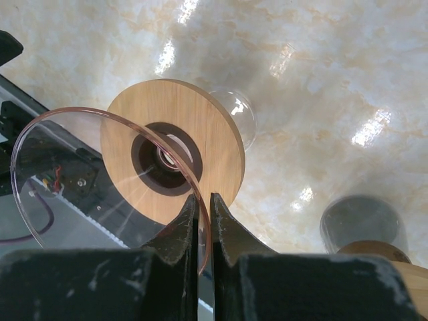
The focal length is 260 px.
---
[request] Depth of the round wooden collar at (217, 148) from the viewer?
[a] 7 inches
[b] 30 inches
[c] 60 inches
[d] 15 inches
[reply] a
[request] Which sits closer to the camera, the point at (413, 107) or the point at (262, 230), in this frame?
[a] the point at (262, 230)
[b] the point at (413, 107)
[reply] b
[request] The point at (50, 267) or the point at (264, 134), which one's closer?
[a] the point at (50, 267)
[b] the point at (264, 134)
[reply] a
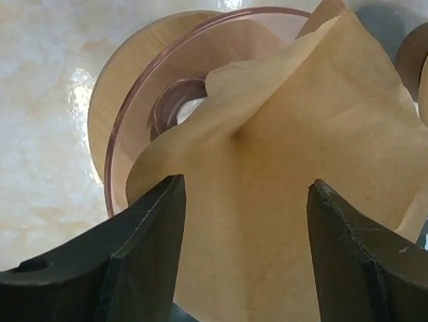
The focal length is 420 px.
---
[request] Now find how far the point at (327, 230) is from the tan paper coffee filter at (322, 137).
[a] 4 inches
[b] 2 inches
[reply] b
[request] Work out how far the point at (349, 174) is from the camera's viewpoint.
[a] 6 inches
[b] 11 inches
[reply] a
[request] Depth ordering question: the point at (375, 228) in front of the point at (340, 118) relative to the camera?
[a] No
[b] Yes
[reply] b
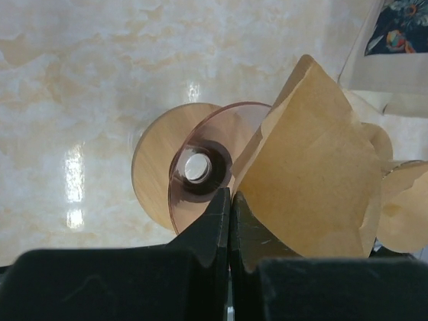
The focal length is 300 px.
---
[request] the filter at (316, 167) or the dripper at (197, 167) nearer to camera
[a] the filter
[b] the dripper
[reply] a
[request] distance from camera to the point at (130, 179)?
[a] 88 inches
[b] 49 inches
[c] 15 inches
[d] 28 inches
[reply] c
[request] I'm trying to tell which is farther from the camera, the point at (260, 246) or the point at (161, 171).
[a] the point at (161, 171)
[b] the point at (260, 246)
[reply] a
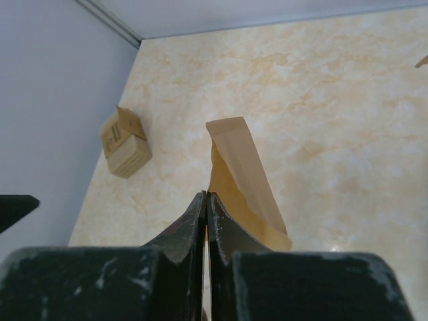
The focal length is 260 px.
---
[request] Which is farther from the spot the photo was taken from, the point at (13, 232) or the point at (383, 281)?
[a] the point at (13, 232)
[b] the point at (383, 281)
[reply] a
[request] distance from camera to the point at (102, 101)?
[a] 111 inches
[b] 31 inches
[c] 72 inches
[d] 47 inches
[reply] b
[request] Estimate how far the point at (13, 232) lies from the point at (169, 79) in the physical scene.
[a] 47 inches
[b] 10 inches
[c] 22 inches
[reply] c
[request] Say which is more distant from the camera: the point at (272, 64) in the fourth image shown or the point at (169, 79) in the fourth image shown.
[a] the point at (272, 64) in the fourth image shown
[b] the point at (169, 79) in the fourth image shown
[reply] b
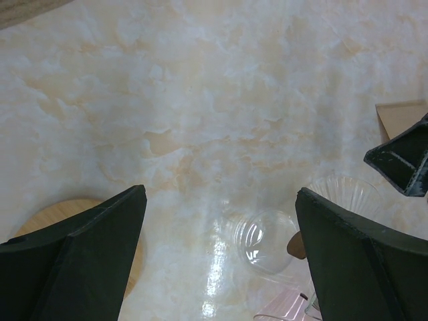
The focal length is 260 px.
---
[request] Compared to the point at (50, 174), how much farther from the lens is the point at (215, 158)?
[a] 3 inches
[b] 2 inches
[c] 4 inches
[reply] b
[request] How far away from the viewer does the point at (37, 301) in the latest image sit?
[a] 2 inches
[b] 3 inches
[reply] b
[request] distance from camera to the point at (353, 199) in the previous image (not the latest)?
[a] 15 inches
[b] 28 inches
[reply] a
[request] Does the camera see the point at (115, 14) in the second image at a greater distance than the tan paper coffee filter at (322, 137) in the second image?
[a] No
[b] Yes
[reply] b
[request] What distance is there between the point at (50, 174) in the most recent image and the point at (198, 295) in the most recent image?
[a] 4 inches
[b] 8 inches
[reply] b
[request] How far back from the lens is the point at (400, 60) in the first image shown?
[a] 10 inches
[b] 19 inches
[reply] a
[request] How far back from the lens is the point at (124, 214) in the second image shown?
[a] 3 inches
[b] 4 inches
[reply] b
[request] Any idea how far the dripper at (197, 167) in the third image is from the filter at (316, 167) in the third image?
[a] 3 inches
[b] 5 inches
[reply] b
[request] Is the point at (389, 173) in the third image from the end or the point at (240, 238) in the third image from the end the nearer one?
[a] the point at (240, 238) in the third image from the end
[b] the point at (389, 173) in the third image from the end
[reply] a
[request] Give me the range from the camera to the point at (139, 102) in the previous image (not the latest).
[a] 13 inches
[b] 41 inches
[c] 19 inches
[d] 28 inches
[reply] d
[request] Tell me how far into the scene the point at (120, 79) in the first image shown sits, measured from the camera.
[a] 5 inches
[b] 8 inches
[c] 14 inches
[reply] c
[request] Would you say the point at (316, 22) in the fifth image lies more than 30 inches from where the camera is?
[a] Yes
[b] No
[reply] b
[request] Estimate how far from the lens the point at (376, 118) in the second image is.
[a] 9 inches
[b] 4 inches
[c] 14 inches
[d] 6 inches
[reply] d
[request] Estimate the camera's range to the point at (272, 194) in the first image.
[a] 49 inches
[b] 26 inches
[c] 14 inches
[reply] c
